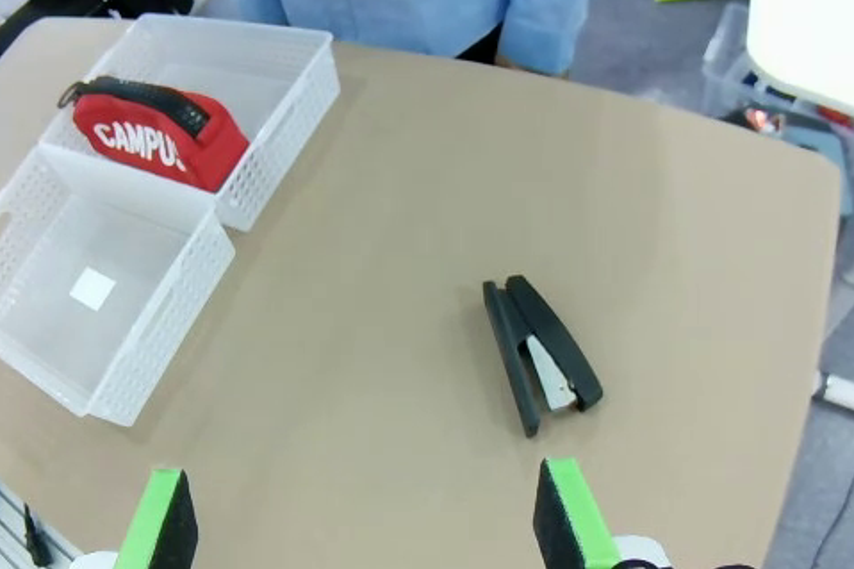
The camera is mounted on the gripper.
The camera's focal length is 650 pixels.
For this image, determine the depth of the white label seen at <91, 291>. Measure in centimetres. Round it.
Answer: 63 cm
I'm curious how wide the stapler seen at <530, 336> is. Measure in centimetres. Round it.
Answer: 5 cm
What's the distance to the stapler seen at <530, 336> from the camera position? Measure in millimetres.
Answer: 465 mm
